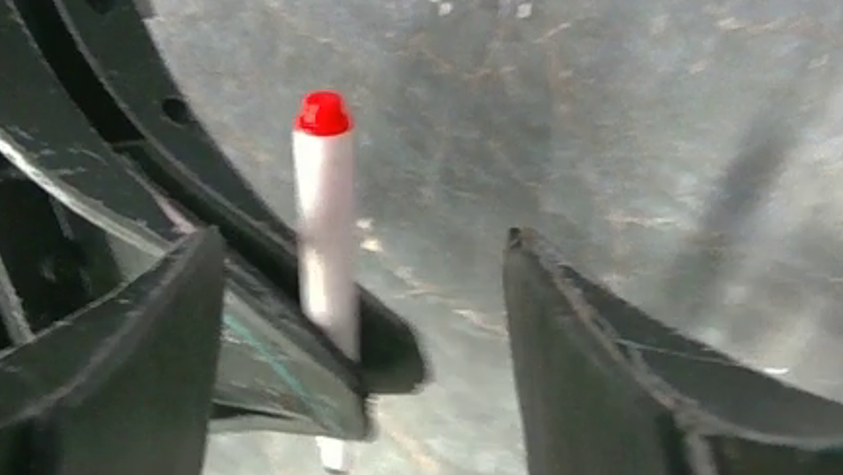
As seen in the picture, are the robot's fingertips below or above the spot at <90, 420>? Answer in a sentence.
The robot's fingertips appear above the spot at <90, 420> in the picture.

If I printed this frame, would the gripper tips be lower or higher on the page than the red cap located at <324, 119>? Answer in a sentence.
In the frame, the gripper tips appear lower than the red cap located at <324, 119>.

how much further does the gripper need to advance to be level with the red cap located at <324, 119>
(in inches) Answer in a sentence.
The red cap located at <324, 119> lies ahead of the gripper tips, along the gripper axis, by 0.4 inches.

